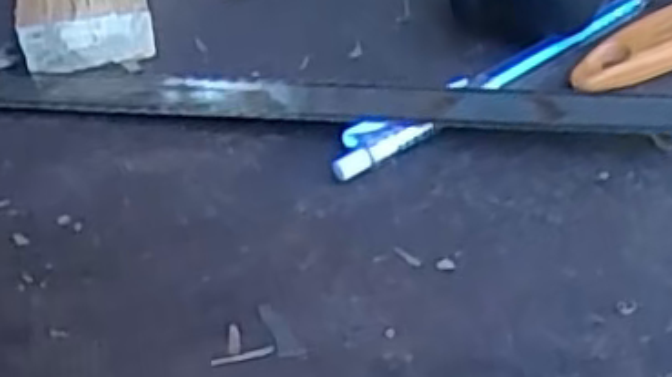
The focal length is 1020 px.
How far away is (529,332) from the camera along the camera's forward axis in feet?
0.770

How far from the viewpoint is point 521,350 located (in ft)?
0.753

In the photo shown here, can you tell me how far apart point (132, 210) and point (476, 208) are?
9.5 centimetres

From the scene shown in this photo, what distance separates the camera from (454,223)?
0.269 m

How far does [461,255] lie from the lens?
25.9 cm

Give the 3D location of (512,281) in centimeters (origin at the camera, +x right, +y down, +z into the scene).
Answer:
(4.4, 2.3, 25.0)

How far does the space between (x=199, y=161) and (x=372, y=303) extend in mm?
81

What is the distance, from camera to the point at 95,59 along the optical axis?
0.350m

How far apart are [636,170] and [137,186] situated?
0.142 meters

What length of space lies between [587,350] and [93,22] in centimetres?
19.9

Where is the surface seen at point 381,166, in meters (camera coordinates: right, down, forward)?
(0.013, -0.006, 0.289)

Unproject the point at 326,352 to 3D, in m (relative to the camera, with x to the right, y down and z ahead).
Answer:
(-0.002, 0.038, 0.238)

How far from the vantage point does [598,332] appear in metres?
0.233

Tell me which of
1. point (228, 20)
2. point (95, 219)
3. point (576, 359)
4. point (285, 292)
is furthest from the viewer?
point (228, 20)

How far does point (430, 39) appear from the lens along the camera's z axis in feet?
1.148

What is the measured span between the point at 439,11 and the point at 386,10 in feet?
0.063

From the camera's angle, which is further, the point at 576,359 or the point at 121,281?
the point at 121,281

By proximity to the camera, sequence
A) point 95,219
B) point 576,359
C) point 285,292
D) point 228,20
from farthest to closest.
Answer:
point 228,20, point 95,219, point 285,292, point 576,359

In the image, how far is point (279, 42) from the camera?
35.7cm

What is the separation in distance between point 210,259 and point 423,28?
132 mm

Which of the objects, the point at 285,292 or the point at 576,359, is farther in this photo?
the point at 285,292

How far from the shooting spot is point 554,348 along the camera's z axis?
0.230 meters
